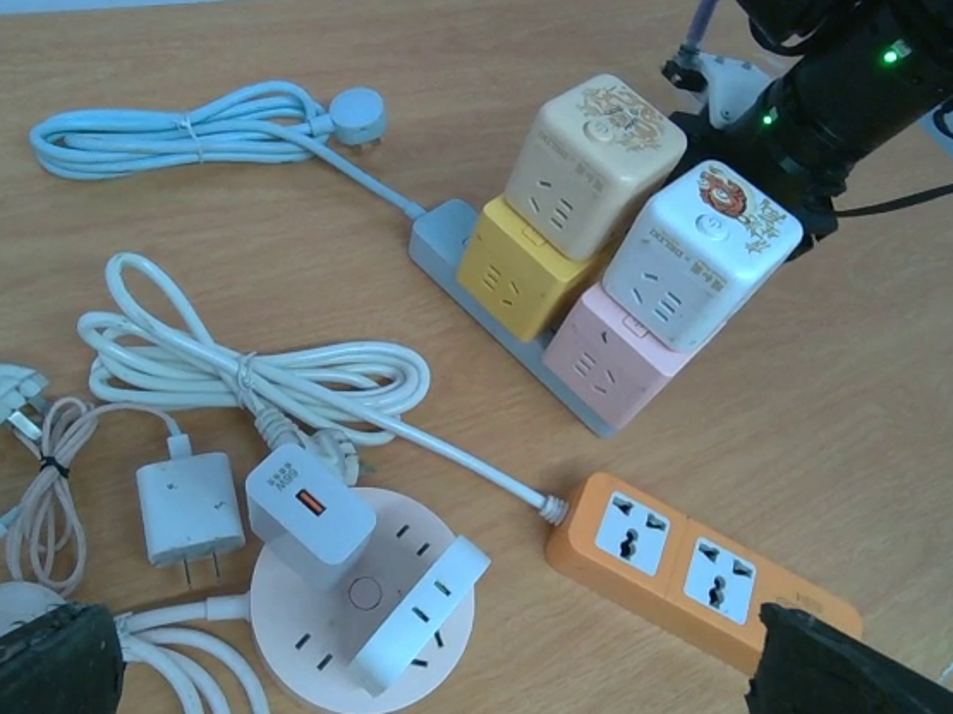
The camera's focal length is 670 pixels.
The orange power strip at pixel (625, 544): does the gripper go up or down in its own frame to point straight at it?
down
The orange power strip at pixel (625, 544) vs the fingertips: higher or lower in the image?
higher
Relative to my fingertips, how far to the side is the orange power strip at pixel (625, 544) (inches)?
right by 3.8
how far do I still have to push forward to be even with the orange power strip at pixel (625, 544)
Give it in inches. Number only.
8.0
